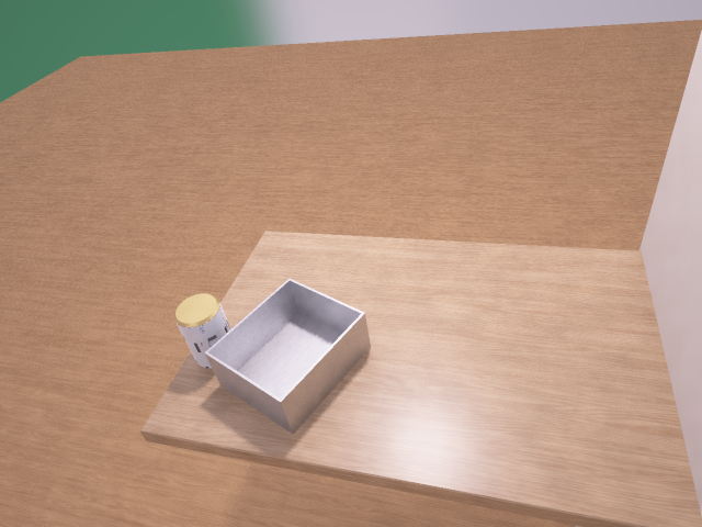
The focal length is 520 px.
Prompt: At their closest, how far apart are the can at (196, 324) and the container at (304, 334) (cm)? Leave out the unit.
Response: 2.1

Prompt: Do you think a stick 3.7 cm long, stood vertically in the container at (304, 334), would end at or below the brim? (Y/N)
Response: Y

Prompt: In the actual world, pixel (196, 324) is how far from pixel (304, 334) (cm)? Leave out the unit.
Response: 18.6

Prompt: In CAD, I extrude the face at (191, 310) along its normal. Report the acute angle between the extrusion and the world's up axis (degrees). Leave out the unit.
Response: 0

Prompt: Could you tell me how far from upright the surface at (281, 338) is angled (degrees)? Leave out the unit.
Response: 89

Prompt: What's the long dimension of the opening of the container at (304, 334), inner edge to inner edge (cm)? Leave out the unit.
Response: 18.5

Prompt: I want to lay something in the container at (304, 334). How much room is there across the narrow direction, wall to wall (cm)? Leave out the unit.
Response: 15.6

